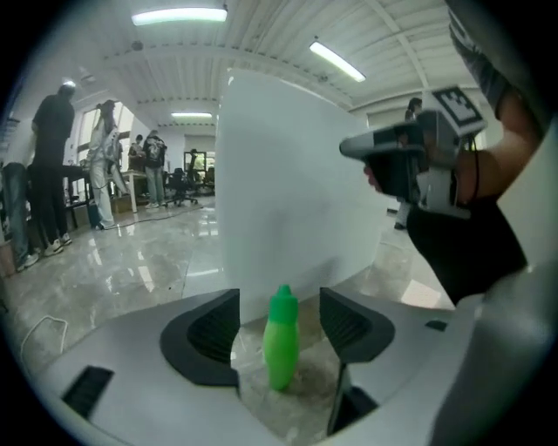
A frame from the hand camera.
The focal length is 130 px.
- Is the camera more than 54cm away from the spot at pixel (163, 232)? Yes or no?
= yes
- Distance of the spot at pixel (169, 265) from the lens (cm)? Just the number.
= 49.4
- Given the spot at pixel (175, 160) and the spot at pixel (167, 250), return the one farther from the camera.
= spot at pixel (175, 160)
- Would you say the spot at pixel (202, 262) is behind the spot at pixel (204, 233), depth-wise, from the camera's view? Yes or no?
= no
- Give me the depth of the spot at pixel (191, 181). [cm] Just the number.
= 230.7
